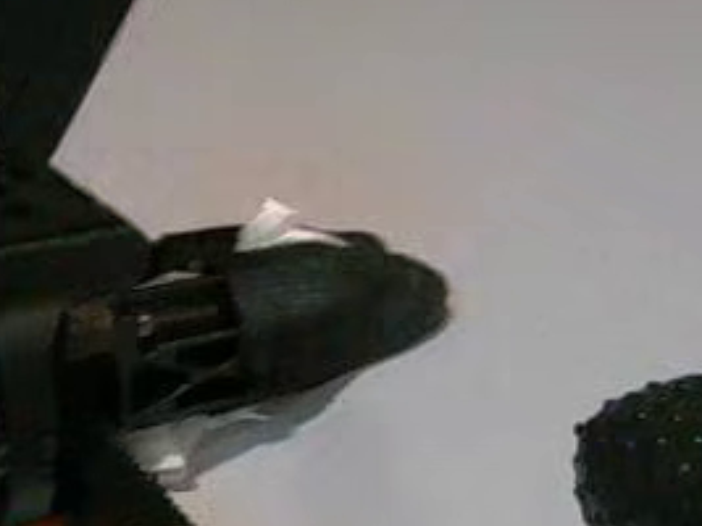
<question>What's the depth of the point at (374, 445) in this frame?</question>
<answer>0.186 meters</answer>
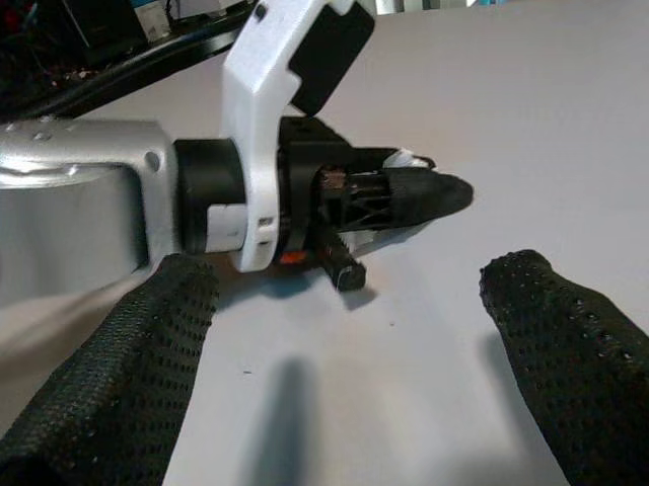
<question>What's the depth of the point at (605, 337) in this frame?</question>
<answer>0.065 meters</answer>
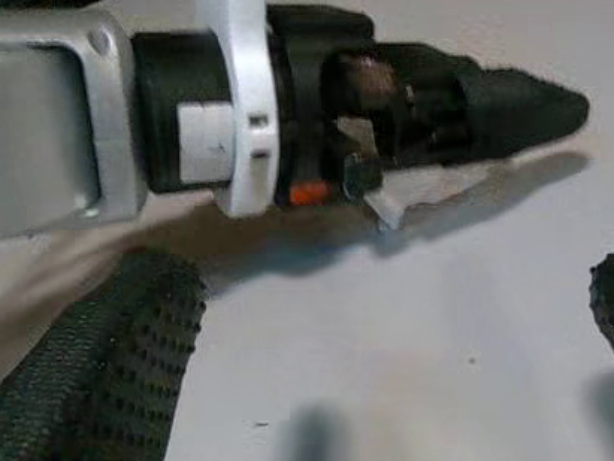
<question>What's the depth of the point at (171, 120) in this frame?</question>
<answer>0.159 meters</answer>
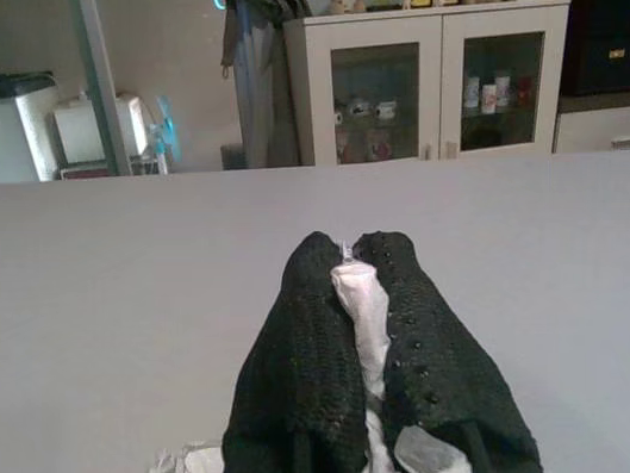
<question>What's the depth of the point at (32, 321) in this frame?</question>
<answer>0.298 meters</answer>
